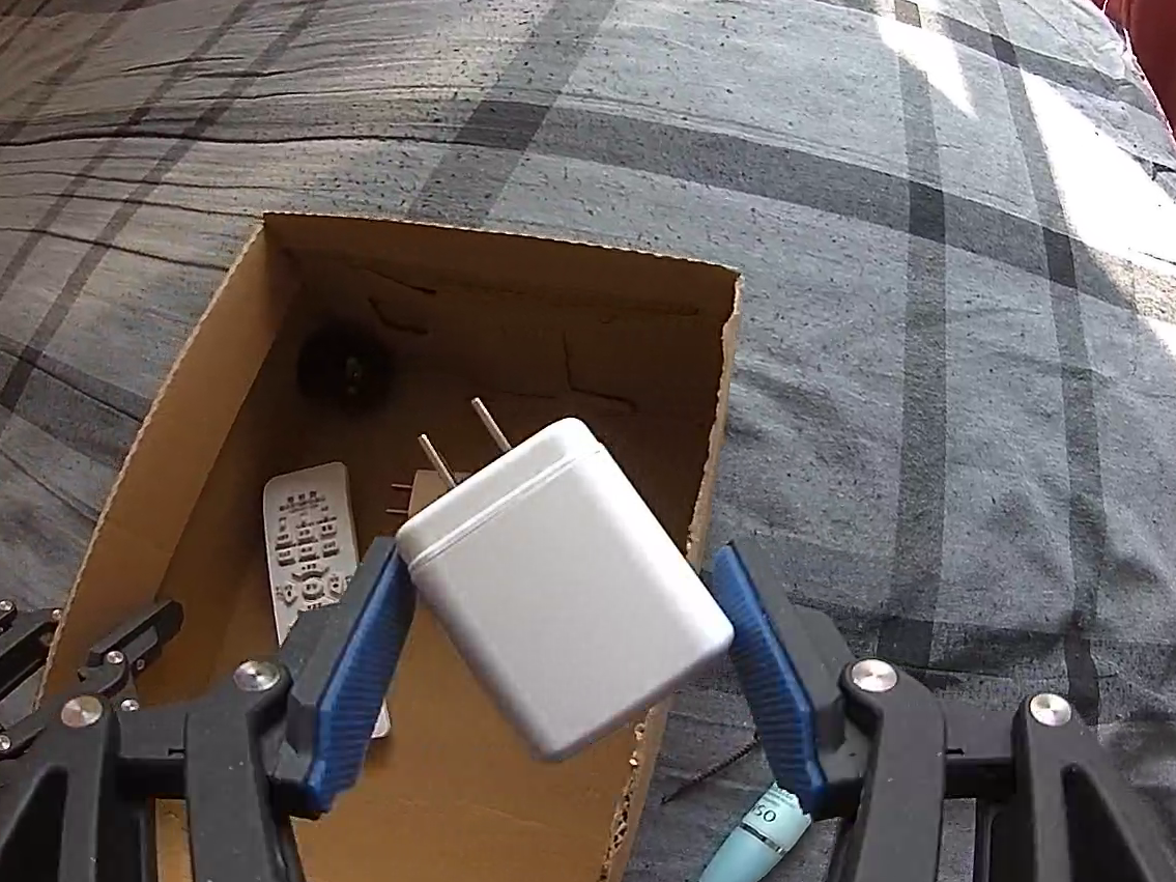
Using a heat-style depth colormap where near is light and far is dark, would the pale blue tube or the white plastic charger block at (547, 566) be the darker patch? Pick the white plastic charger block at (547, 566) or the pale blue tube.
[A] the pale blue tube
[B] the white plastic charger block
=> [A] the pale blue tube
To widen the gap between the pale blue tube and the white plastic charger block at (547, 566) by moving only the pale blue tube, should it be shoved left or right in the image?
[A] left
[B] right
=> [B] right
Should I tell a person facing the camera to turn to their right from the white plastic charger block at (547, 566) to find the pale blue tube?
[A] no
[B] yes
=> [A] no
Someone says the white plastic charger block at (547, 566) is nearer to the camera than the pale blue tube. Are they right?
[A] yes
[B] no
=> [A] yes
